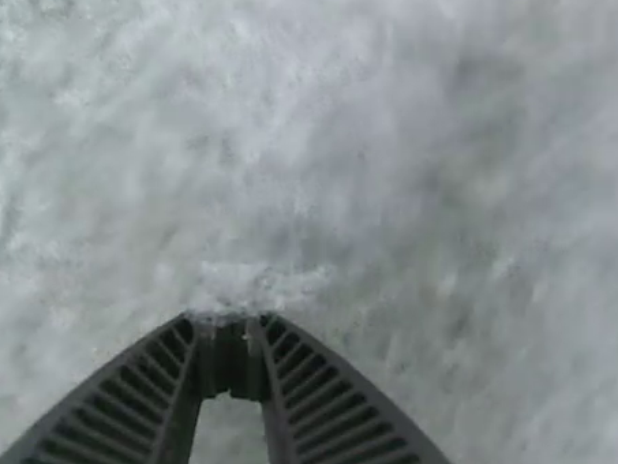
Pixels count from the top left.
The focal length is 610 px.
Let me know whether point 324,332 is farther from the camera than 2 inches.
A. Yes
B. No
A
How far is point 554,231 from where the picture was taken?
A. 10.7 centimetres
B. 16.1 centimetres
B
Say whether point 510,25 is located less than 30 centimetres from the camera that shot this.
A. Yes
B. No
A
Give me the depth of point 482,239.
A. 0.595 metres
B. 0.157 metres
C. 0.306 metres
B
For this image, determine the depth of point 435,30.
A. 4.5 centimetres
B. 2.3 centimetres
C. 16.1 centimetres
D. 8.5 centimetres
C
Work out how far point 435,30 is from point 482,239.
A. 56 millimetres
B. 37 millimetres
A
